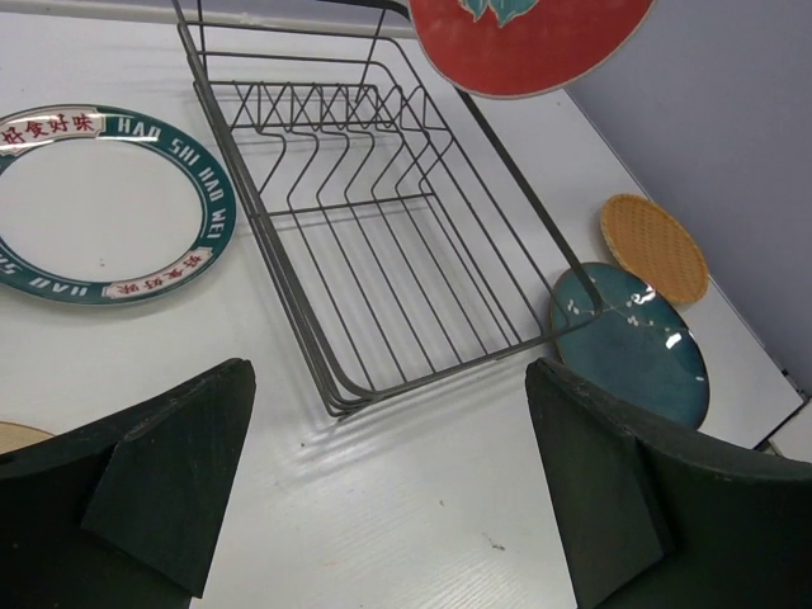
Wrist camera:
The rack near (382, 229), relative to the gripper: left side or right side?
Left.
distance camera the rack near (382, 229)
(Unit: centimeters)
50.8 cm.
